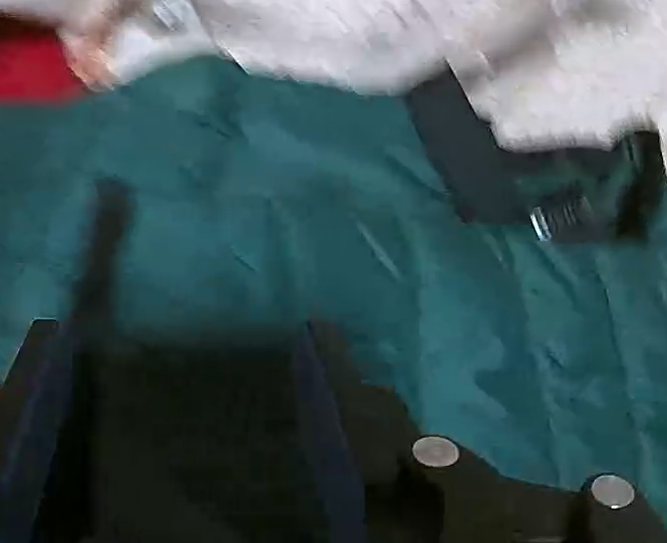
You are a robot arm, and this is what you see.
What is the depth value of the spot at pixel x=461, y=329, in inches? 9.0
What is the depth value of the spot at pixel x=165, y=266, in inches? 7.8
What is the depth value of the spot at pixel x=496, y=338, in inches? 9.2
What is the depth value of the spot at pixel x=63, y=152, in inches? 8.0
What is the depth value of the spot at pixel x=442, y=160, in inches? 10.8
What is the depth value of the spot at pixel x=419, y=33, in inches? 11.1
